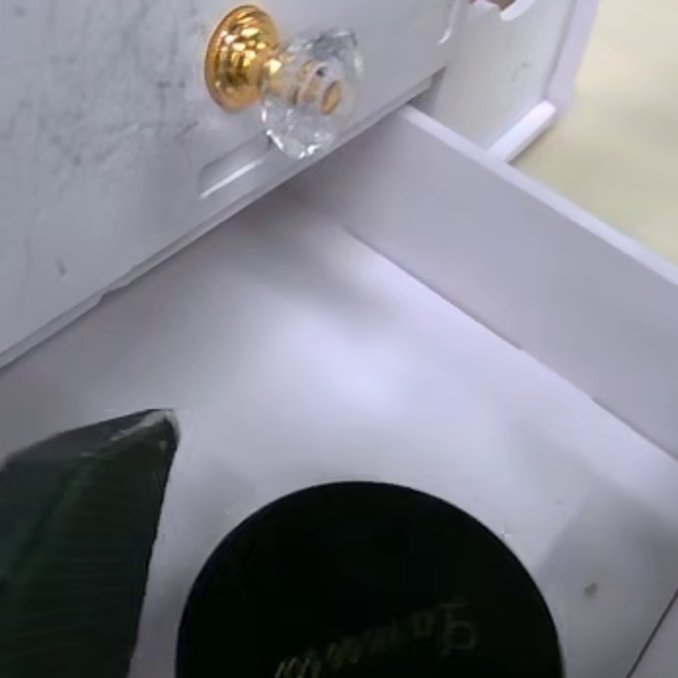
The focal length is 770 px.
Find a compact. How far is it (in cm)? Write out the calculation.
Position in the image: (371, 657)
Edge pixels: (178, 664), (562, 664)
Size in pixels = 562 − 178 = 384 px
Actual size ≈ 5.1 cm
Distance from the camera = focal length × actual size / size in pixels = 770 × 5.1 / 384 = 10.2 cm
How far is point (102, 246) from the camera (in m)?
0.11
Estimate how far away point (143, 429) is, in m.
0.09
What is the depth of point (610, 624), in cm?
14.5
